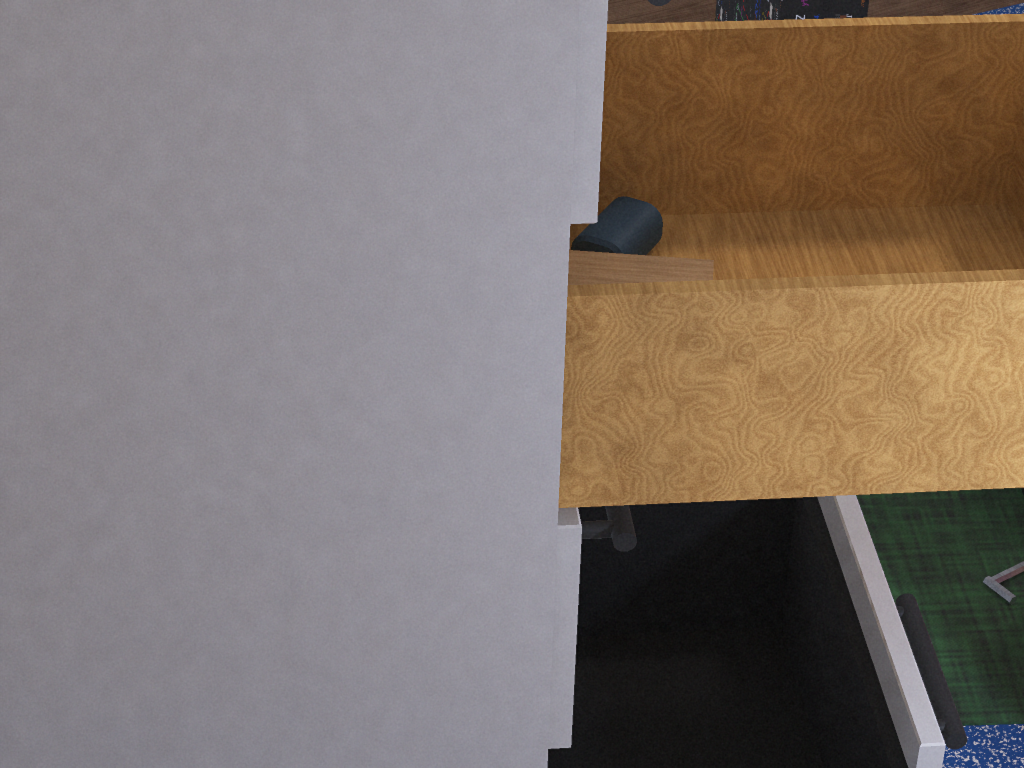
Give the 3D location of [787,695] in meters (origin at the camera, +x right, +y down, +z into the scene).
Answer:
(0.148, 0.168, 1.259)

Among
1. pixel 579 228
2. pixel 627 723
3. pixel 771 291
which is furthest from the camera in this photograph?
pixel 627 723

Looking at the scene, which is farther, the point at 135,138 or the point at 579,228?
the point at 579,228

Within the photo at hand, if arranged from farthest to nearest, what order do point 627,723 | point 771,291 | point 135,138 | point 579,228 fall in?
point 627,723
point 579,228
point 771,291
point 135,138

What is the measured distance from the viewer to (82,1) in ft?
2.606

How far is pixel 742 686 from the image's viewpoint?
126.4 centimetres

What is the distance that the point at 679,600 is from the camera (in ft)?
4.221

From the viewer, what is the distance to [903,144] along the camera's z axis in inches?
44.61

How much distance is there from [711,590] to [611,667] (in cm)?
7.0

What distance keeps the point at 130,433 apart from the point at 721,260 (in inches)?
13.11

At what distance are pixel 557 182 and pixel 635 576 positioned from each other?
0.459 metres

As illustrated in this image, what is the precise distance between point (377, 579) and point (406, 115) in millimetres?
214

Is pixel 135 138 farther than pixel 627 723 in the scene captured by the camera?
No

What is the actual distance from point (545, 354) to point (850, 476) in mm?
150

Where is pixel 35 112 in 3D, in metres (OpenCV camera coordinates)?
(-0.166, -0.095, 0.816)

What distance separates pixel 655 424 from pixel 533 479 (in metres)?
0.054

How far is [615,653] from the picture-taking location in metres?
1.283

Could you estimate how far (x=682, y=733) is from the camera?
1.233 meters

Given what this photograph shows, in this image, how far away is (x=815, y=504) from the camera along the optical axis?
123.4 centimetres

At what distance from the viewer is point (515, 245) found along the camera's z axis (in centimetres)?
86.8

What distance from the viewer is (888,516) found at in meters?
1.404

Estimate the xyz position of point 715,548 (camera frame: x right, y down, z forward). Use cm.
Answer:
(11.0, 8.9, 126.8)

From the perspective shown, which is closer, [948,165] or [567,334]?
[567,334]
